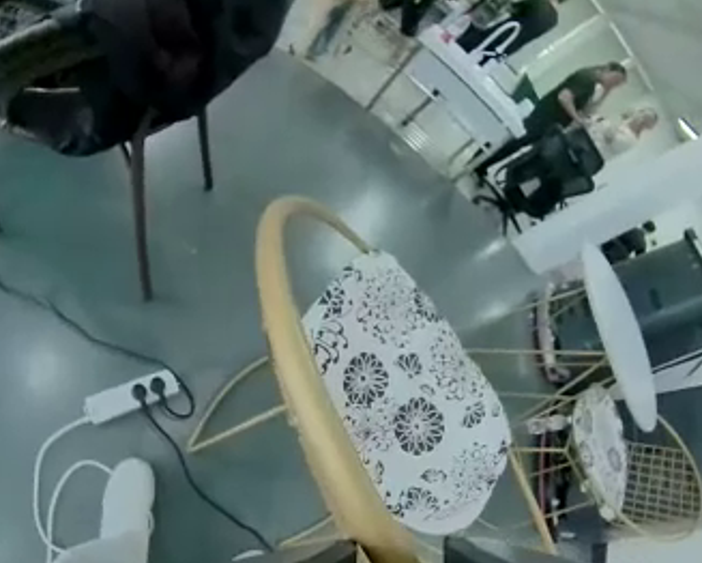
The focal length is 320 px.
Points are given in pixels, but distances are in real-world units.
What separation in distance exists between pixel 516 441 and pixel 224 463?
1247mm

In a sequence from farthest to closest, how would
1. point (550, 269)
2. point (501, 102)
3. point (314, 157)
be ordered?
point (550, 269), point (501, 102), point (314, 157)

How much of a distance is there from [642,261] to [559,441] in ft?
3.618

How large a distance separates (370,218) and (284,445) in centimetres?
96.3

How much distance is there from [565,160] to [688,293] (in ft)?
4.234

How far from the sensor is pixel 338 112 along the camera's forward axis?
5.529 feet

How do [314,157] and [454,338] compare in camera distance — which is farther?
[314,157]

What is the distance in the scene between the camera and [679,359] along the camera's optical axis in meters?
1.150

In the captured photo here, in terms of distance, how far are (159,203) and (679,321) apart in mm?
2149

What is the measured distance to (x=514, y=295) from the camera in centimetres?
179.0

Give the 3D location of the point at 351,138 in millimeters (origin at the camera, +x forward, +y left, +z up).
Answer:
(1619, 11, 702)

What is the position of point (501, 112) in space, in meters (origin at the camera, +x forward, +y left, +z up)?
(1.618, -0.754, 0.941)

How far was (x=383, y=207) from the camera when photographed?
147.1 centimetres

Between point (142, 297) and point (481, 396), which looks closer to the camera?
point (481, 396)

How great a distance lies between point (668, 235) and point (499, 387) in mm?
4884

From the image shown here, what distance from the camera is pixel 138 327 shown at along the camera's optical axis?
28.66 inches

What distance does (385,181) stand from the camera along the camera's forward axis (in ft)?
5.213

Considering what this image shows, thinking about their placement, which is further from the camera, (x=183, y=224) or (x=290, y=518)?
(x=183, y=224)

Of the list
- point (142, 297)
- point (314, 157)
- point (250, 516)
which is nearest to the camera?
point (250, 516)

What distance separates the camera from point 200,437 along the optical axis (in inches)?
26.26

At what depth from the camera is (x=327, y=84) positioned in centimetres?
178.7

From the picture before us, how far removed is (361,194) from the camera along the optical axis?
4.705 ft

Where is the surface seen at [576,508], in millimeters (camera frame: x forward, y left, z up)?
(945, -968, -931)
